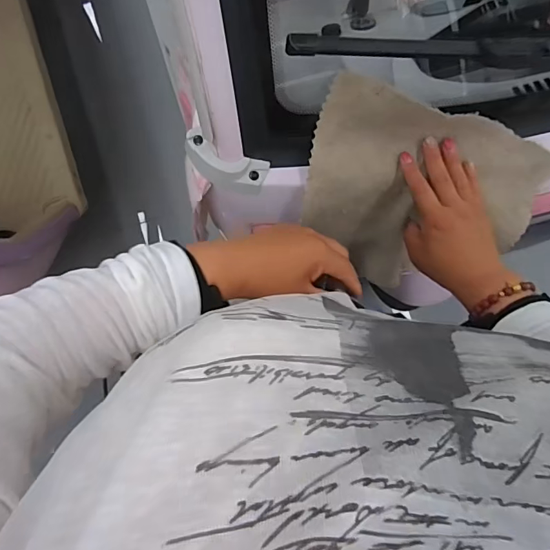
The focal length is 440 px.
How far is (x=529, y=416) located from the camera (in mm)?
177

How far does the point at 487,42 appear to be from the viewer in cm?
36.9

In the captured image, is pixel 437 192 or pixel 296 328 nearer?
pixel 296 328

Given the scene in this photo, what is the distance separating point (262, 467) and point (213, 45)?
31.9 centimetres

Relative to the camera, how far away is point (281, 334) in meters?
0.20

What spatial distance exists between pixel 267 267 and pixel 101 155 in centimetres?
114.2

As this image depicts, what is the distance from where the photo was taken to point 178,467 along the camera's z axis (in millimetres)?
150

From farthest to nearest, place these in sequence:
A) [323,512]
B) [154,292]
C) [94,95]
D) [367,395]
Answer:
1. [94,95]
2. [154,292]
3. [367,395]
4. [323,512]

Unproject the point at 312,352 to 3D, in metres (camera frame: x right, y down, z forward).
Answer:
(0.015, 0.032, 0.193)

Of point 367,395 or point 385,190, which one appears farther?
point 385,190

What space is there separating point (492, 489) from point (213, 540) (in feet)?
0.30

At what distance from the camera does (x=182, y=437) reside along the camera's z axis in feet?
0.52

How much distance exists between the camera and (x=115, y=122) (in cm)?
134.9

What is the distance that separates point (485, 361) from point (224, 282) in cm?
19.7

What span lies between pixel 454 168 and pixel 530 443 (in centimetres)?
35.7

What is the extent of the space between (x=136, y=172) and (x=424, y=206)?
1.10 m

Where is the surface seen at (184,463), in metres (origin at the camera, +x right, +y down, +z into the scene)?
(-0.030, 0.061, 0.151)

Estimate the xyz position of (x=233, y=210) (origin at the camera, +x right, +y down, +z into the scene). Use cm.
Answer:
(-5.1, -7.9, 52.4)

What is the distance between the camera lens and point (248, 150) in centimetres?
44.2

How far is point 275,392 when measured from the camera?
6.83 inches

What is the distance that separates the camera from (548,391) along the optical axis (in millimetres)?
186

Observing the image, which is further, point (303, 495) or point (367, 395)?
point (367, 395)

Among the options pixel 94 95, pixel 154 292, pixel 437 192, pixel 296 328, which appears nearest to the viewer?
pixel 296 328
